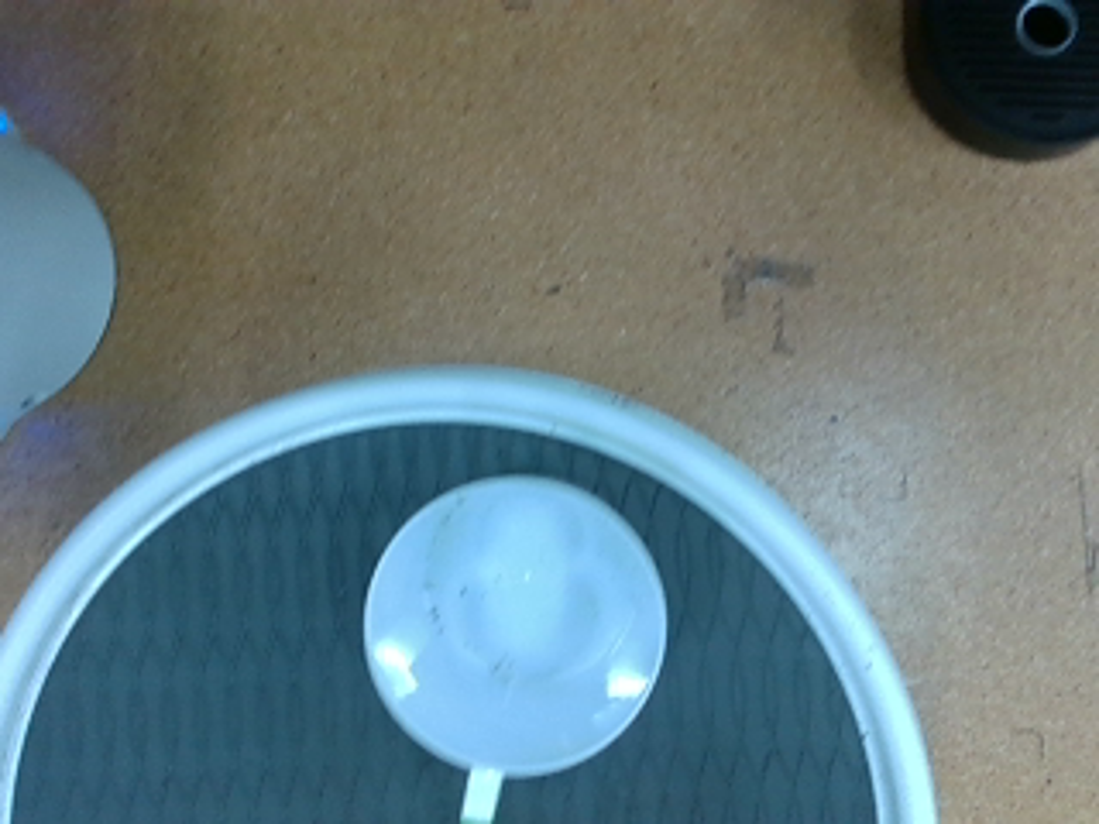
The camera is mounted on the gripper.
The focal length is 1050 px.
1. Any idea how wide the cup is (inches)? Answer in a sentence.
A gripper closing on the cup needs an opening of about 2.8 inches.
